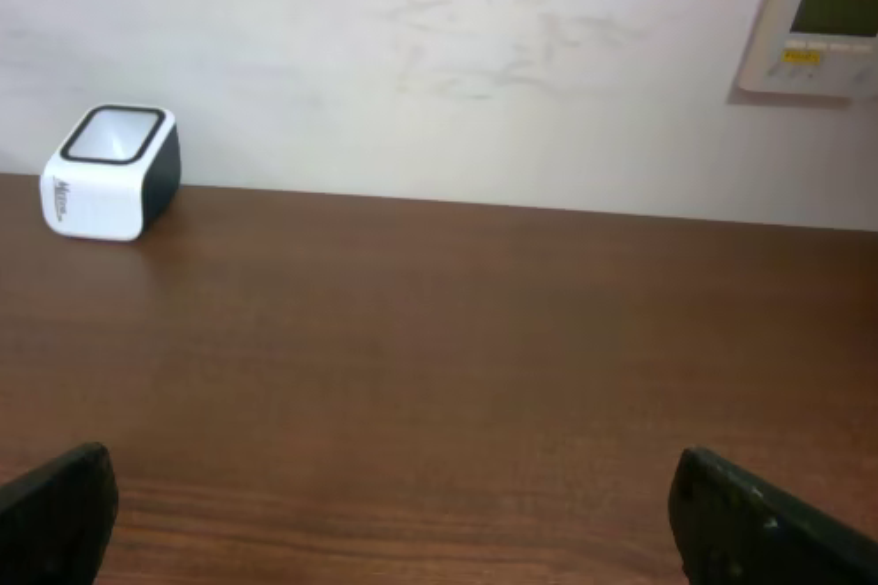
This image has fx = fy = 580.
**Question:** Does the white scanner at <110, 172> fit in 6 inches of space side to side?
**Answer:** Yes

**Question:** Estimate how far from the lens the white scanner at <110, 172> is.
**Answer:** 0.486 metres

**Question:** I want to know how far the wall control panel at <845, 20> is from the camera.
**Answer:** 0.533 metres

